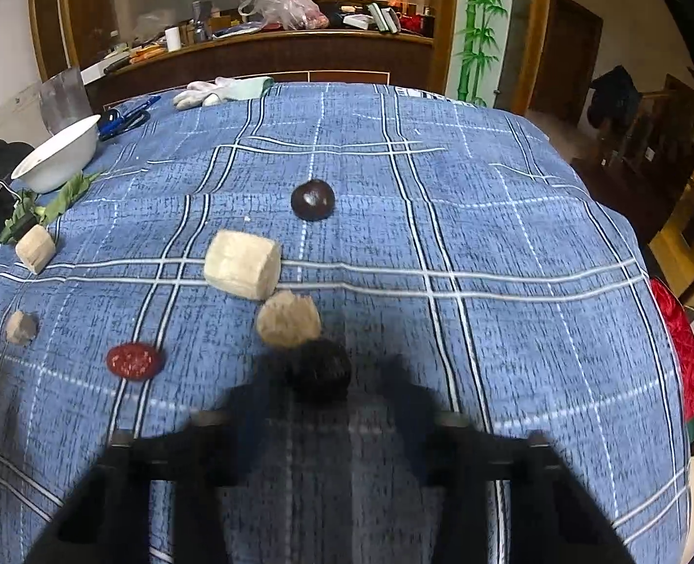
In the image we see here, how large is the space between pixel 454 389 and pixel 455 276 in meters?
0.061

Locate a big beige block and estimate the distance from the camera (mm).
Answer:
(242,264), 119 mm

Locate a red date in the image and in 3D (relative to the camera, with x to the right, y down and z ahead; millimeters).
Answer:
[134,361], at (-88, 33, 100)

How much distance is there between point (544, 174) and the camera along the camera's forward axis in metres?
0.232

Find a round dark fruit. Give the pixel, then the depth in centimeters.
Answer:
(313, 201), 16.4 centimeters

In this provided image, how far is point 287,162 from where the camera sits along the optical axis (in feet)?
0.710

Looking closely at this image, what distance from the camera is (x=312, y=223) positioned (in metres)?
0.172

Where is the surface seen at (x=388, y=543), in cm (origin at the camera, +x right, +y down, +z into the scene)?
(1.6, 8.8, 7.3)

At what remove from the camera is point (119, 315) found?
123 mm

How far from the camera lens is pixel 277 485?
86 mm

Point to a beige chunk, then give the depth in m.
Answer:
(288, 325), 0.115 m

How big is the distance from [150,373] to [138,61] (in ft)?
2.893

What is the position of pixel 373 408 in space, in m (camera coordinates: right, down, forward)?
(0.011, 0.047, 0.107)

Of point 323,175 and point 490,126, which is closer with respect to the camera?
point 323,175

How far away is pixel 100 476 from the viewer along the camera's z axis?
43mm

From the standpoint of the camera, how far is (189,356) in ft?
0.378

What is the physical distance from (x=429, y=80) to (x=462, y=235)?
2.035 feet

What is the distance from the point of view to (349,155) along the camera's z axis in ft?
0.738

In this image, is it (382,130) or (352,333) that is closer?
(352,333)

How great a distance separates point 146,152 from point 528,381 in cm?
36.1

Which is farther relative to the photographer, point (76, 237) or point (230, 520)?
point (76, 237)
